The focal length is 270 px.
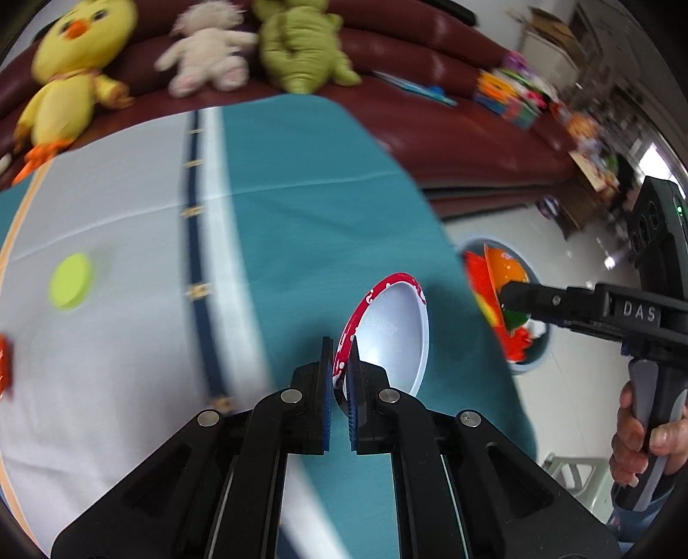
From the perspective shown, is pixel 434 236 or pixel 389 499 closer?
pixel 389 499

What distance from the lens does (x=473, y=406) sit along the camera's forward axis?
18.2 centimetres

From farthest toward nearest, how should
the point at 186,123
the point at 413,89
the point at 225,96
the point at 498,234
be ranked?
the point at 498,234, the point at 413,89, the point at 225,96, the point at 186,123

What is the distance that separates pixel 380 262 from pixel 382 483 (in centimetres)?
18.5

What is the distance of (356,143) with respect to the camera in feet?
1.073

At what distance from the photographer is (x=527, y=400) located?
2.304 ft

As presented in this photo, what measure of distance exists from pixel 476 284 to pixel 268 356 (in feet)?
1.058

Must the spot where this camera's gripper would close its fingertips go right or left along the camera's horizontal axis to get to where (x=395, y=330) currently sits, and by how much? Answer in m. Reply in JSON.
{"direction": "right", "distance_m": 0.034}

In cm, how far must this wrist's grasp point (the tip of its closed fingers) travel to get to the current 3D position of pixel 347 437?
7.9

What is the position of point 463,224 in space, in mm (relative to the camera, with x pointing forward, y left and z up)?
(1077, -575, 246)

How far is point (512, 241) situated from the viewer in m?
1.123

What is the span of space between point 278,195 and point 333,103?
0.863 ft

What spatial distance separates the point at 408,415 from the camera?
6.8cm

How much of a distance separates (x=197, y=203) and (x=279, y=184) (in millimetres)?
90

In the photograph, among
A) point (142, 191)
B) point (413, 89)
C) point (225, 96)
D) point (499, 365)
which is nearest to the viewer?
point (499, 365)

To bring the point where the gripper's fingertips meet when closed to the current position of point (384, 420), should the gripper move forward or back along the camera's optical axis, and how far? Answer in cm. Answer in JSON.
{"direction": "back", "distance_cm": 5.8}

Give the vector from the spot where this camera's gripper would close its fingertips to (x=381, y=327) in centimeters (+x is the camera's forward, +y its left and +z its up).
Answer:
(1.5, -2.5, 0.8)

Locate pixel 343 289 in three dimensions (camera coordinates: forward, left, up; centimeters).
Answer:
(21.6, -0.6, -0.8)

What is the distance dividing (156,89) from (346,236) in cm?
78.4

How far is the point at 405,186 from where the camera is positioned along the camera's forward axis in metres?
0.295

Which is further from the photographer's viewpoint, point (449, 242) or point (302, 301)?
point (449, 242)

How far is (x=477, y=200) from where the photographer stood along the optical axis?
0.854 meters

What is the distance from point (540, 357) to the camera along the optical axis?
0.294 metres

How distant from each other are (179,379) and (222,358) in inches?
1.48

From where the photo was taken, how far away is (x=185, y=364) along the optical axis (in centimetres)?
15.9

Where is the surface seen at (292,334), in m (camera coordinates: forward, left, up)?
(0.189, 0.032, -0.040)

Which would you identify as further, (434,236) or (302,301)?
(434,236)
